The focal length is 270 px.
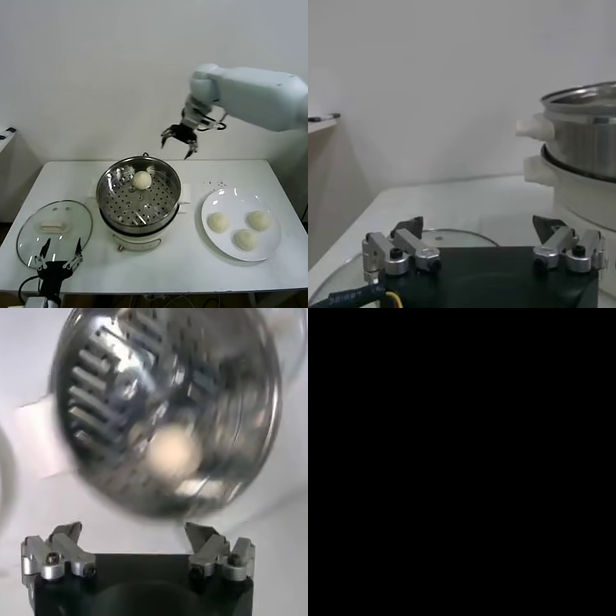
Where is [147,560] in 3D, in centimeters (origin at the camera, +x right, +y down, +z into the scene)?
(-0.4, 5.6, 15.7)

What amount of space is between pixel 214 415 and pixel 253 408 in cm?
5.1

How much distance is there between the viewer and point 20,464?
45.0 centimetres

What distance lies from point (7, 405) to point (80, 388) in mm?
188

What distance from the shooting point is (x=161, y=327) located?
369mm

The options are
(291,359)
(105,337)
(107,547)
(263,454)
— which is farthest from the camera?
(291,359)

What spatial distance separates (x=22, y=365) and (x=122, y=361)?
0.202m

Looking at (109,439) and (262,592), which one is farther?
(262,592)

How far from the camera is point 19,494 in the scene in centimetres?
45.4

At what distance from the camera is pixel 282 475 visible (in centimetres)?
69.5

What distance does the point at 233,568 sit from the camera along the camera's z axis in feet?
0.489

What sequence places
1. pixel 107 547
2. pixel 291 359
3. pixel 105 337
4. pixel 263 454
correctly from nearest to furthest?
1. pixel 105 337
2. pixel 263 454
3. pixel 107 547
4. pixel 291 359

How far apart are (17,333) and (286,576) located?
80.0 centimetres

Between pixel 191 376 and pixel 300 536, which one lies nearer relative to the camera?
pixel 191 376

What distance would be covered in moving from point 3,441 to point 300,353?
0.678 m

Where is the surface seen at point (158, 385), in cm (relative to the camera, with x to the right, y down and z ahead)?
(0.5, -10.4, 37.5)

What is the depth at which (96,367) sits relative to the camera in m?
0.342

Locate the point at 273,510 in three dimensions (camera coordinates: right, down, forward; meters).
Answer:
(0.279, 0.113, 0.679)

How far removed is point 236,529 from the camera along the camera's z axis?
647mm

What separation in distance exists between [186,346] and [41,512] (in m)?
0.361

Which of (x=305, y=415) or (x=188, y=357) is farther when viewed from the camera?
(x=305, y=415)

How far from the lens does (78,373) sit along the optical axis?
1.071ft

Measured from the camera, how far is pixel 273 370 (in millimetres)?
383
